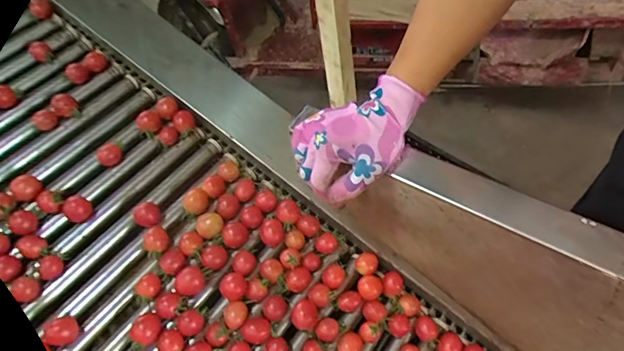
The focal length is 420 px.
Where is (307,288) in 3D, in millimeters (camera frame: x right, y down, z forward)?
(-6, 137, 509)

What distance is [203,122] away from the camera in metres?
0.59

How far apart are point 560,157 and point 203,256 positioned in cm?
125.2

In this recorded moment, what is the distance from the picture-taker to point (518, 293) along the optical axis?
0.41m

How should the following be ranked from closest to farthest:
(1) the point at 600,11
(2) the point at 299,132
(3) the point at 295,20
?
(2) the point at 299,132 < (1) the point at 600,11 < (3) the point at 295,20

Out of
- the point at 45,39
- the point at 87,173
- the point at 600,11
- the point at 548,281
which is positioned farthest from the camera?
the point at 600,11

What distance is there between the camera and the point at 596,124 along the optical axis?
52.96 inches

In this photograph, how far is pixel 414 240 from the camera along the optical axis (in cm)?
46.2

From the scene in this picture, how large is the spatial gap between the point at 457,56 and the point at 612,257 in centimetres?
20.9

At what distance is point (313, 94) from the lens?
6.299ft

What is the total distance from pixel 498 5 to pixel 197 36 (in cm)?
157.9

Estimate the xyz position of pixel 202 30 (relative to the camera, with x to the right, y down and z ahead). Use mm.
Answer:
(-496, -659, 1905)

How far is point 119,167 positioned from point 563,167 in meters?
1.28

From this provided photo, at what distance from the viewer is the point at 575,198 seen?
120.4 centimetres

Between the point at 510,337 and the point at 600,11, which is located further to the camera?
the point at 600,11

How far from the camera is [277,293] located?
507mm

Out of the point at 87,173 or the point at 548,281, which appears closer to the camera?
the point at 548,281

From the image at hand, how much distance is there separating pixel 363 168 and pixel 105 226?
0.33 meters

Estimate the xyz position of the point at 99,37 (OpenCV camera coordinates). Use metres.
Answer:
(-0.322, -0.209, 0.636)

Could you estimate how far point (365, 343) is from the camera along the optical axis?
0.49m

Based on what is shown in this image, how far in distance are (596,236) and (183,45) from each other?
1.840 ft

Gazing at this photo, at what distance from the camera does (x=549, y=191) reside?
4.068 feet
